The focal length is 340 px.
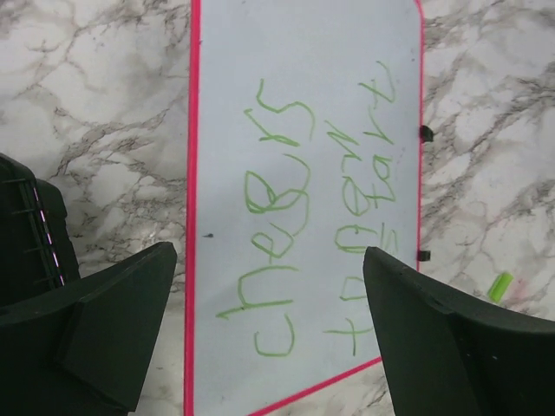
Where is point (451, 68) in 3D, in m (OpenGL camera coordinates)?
(0.231, 0.194, -0.452)

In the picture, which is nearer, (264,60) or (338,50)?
(264,60)

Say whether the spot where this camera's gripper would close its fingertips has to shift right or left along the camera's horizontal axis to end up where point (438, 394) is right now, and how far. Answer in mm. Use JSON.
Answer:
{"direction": "right", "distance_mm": 43}

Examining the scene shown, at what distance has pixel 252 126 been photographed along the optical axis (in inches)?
10.02

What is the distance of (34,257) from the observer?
0.258 metres

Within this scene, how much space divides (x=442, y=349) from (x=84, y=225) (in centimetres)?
39.6

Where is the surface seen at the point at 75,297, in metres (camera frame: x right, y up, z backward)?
(-0.051, -0.021, -0.084)

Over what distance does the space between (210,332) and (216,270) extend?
4.2 centimetres

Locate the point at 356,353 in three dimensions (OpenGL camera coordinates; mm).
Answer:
(77, -142, -340)

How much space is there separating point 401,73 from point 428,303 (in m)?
0.366

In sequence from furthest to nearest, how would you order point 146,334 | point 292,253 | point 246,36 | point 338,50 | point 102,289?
1. point 338,50
2. point 292,253
3. point 246,36
4. point 146,334
5. point 102,289

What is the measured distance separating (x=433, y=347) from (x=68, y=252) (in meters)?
0.346

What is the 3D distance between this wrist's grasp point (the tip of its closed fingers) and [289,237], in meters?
0.131

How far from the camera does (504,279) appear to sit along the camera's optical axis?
0.460 metres

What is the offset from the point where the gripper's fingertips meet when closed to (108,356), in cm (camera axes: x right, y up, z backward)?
(-4.1, -2.2, 5.5)

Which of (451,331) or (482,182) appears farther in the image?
(482,182)

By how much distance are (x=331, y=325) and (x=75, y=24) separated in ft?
1.390

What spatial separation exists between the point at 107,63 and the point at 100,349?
1.264 feet

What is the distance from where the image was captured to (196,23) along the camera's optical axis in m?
0.224

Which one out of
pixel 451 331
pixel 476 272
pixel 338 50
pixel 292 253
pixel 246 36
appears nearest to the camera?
pixel 451 331

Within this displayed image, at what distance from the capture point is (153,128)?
38.9 centimetres

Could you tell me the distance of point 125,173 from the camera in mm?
384

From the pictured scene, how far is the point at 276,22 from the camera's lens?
267mm

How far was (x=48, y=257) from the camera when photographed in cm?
27.1

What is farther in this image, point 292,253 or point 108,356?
point 292,253

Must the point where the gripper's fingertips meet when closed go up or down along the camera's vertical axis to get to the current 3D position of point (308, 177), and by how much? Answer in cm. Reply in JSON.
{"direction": "up", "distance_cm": 4.9}

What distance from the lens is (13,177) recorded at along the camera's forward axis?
26.2 centimetres
